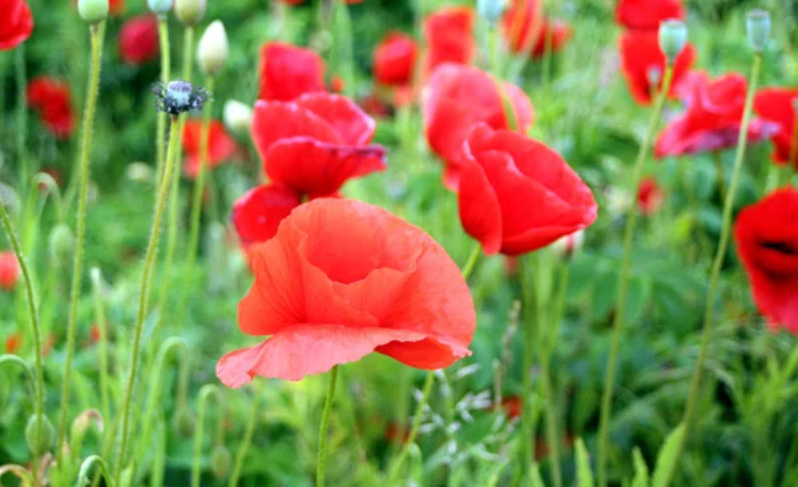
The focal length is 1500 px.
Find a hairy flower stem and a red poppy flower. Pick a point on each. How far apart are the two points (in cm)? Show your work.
Hairy flower stem: pixel (81, 228), depth ≈ 47.2 cm
Red poppy flower: pixel (350, 297), depth ≈ 43.1 cm
Difference across the image ≈ 8.8 cm
Depth difference = 47.2 - 43.1 = 4.1 cm
Distance = sqrt(difference across the image^2 + depth difference^2) = sqrt(8.8^2 + 4.1^2) = 9.7 cm
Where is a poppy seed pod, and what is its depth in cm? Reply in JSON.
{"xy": [213, 48], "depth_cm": 54.5}
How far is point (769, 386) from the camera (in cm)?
66.0
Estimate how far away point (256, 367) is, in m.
0.417
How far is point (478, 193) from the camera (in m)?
0.500
